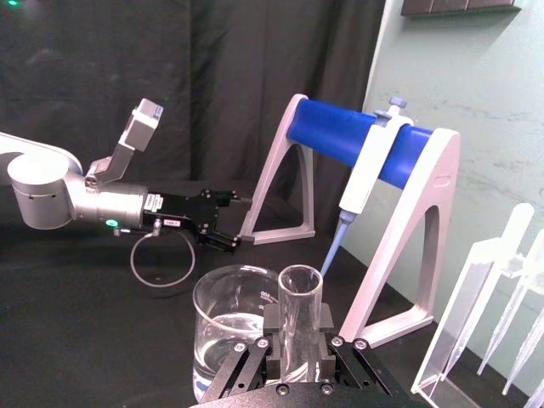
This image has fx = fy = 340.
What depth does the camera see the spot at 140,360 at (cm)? It's about 36.5 centimeters away.
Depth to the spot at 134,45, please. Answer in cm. Around 73.7 centimeters.
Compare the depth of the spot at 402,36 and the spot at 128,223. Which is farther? I think the spot at 402,36.
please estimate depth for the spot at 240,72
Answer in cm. Roughly 85.7 centimeters.
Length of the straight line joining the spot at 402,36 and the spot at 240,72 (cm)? roughly 42.8 centimeters
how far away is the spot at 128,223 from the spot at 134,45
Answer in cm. approx 49.9 centimeters
